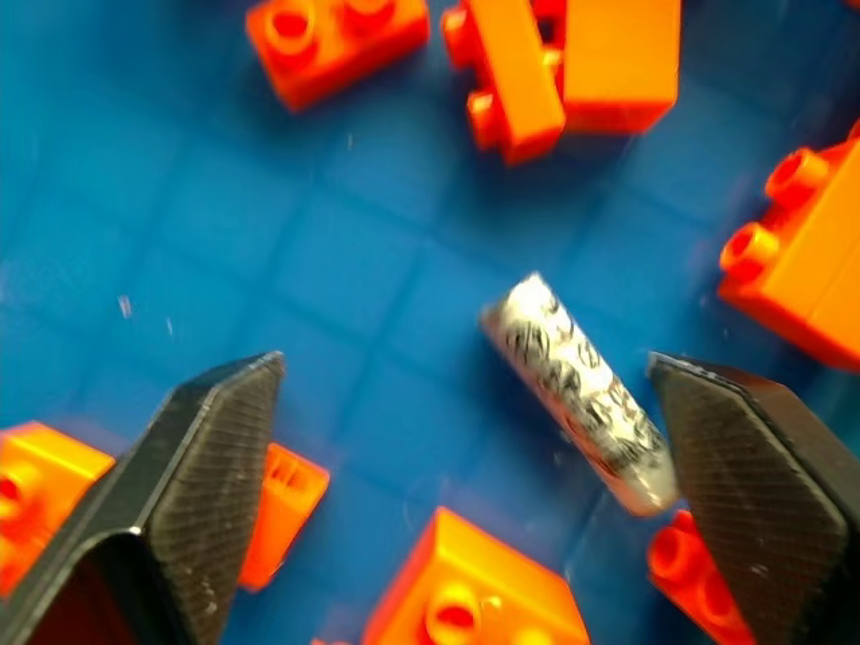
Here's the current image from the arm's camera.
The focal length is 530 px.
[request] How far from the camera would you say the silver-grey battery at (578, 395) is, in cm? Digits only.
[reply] 9.5
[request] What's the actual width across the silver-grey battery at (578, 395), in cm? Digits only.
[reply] 1.4
